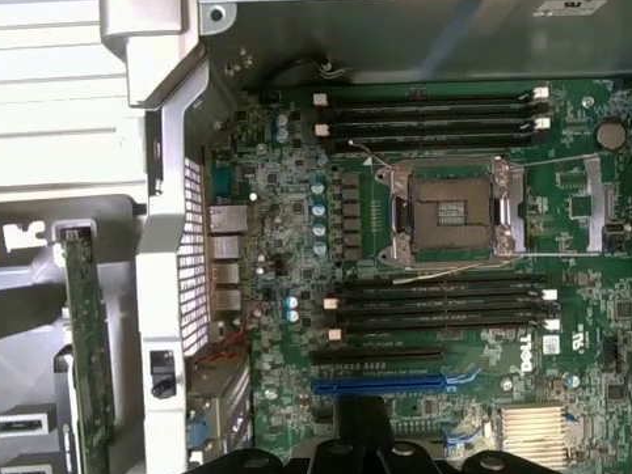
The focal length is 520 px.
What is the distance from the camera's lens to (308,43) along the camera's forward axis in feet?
0.947

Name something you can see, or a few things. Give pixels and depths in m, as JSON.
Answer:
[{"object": "case wall", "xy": [169, 195], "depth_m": 0.224}, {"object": "card", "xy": [85, 365], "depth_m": 0.310}]

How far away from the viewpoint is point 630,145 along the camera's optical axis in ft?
1.160

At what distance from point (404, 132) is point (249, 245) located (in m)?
0.131

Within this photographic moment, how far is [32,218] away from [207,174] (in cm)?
14.3

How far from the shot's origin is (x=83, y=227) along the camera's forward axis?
331 millimetres

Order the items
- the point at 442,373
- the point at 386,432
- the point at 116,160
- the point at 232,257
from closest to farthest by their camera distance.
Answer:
the point at 386,432, the point at 232,257, the point at 442,373, the point at 116,160

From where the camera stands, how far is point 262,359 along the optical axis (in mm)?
358

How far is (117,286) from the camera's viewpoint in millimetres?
375

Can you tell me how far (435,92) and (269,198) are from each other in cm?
13.7

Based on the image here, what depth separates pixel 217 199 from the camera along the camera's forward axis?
0.349m

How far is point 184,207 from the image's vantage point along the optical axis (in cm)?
22.4

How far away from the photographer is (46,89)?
0.385 m

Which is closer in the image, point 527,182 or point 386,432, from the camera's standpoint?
point 386,432

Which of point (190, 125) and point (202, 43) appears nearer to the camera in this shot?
point (202, 43)

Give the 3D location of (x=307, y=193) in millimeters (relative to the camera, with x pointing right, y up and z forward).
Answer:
(-6, 30, 358)

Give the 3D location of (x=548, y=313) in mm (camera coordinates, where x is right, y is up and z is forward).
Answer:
(160, -53, 350)

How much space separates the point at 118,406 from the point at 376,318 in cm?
19.7
